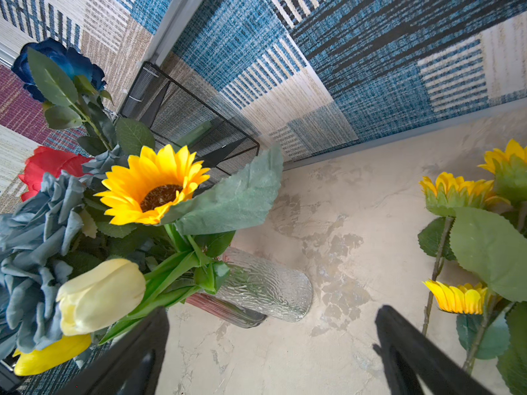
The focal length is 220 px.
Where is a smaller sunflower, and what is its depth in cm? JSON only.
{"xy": [160, 180], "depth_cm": 16.8}
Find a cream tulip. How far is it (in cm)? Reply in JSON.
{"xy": [101, 295], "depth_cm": 13.0}
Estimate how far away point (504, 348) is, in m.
0.200
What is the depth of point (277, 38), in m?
0.368
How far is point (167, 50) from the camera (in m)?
0.398
